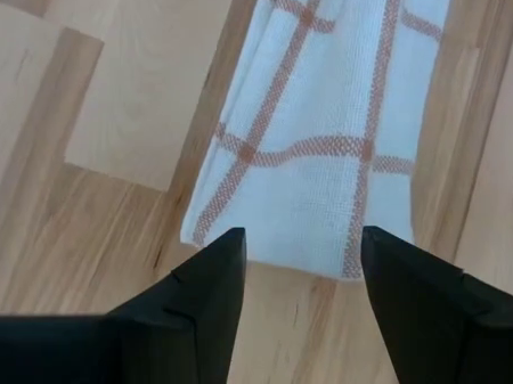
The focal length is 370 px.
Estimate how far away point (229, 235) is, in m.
0.099
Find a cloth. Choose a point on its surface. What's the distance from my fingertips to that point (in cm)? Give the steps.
Where the fingertips would meet: pixel (308, 247), depth ≈ 11.0 cm
Cloth: pixel (306, 104), depth ≈ 16.4 cm
Forward = object depth - fingertip depth = 16.4 - 11.0 = 5.4 cm
Right of the fingertips ≈ 0.4 cm
Down from the fingertips ≈ -5.4 cm
Distance = √(forward² + right² + down²) = √(5.4² + 0.4² + (-5.4)²) = 7.6 cm
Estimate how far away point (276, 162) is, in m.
0.164
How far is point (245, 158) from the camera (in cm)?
16.6
